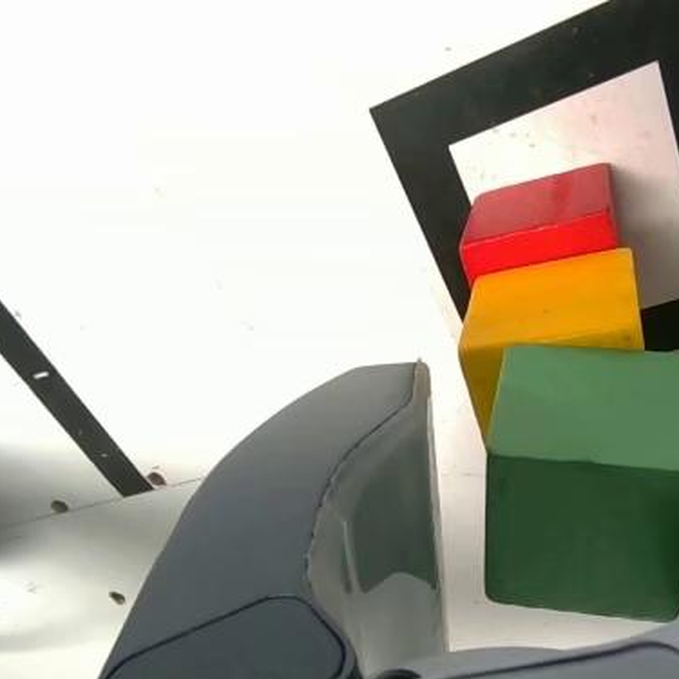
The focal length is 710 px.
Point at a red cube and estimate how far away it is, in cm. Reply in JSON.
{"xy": [549, 218], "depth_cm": 18.3}
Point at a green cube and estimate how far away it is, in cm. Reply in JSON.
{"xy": [602, 439], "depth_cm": 12.0}
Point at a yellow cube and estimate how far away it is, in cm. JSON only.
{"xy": [574, 303], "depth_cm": 16.1}
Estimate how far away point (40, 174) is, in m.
0.239
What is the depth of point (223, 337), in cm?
26.6
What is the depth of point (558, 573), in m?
0.126
